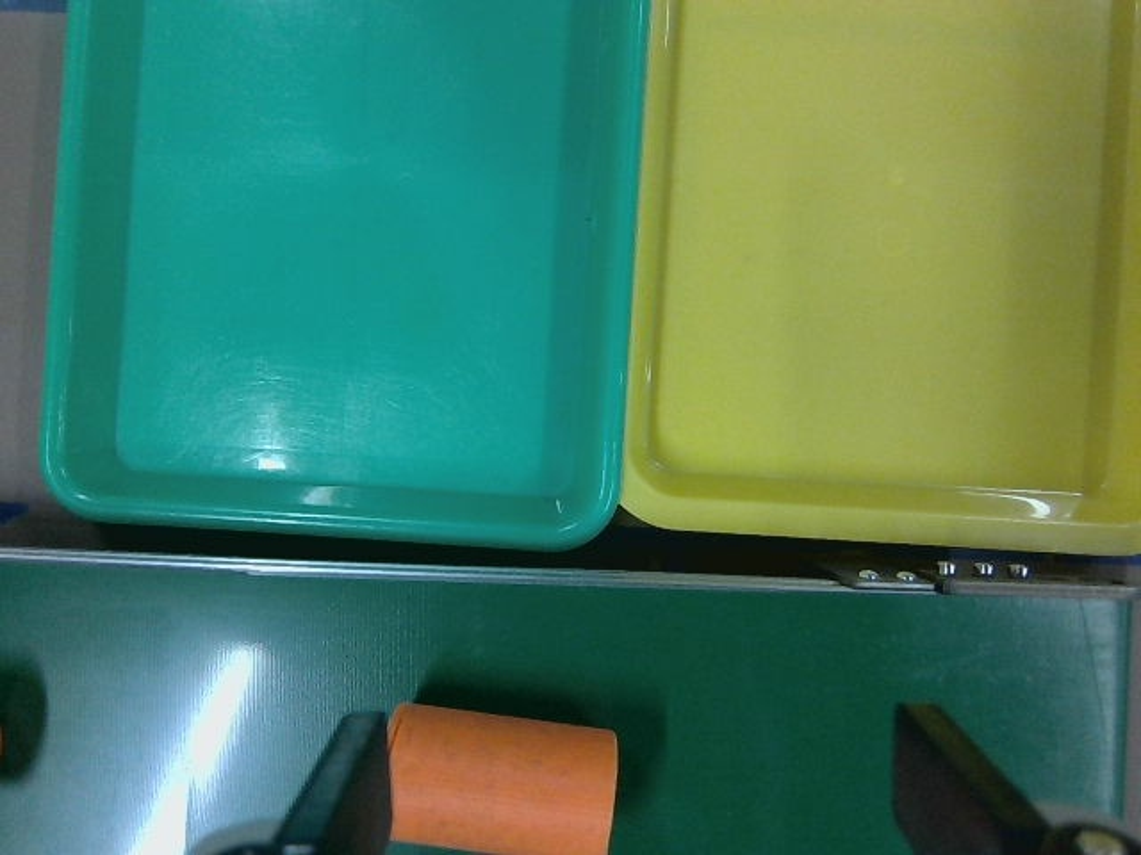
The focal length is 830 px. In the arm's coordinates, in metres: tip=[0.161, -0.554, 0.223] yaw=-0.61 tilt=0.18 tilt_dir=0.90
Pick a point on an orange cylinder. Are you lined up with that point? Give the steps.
Orange cylinder: pixel (496, 784)
Where the gripper would land: (604, 605)
Offset right in the picture ≈ -0.039 m
Offset up in the picture ≈ -0.054 m
Picture right, in the arm's axes = (cos(yaw), sin(yaw)) = (cos(-0.61), sin(-0.61)) = (0.820, -0.573)
Picture up, in the arm's axes = (-sin(yaw), cos(yaw)) = (0.573, 0.820)
Move = offset right × picture right + offset up × picture up = -0.039 × (0.820, -0.573) + (-0.054) × (0.573, 0.820) = (-0.063, -0.022) m
Target = tip + move = (0.161, -0.554) + (-0.063, -0.022) = (0.098, -0.576) m
Length of the move = √((-0.063)² + (-0.022)²) = 0.067 m
Lined up (within 0.02 m)? 0.067 ≥ 0.02, so no
